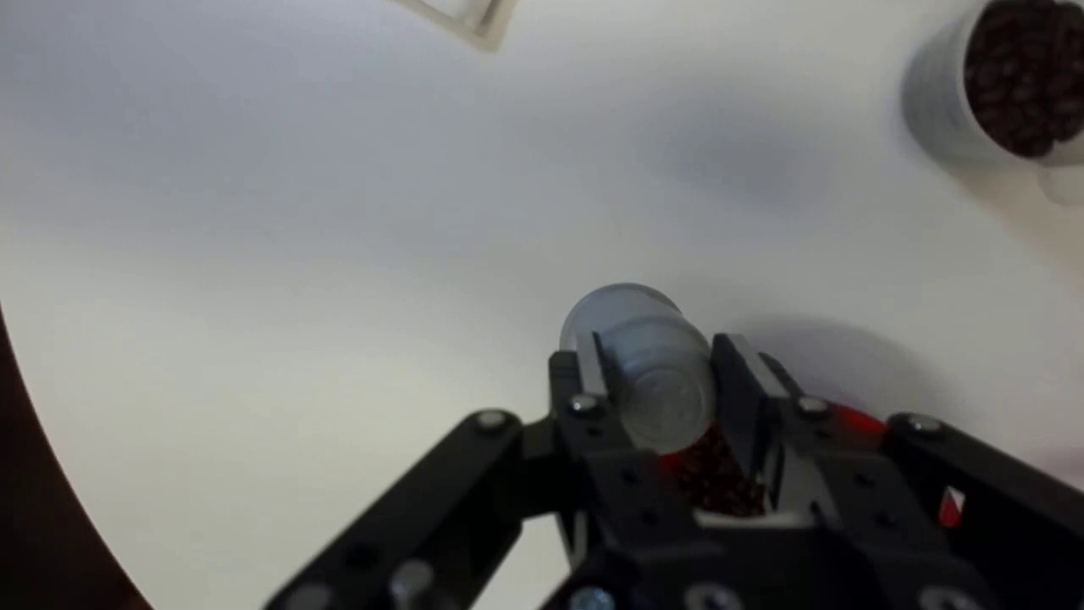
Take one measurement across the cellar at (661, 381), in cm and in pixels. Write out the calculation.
Physical size ~ 5.3 cm
Edges: (583, 298), (706, 429)
Apparent size = sqrt((706 - 583)**2 + (429 - 298)**2) = 180 px
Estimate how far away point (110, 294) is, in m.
0.43
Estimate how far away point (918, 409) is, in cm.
34.5
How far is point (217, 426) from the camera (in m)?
0.44
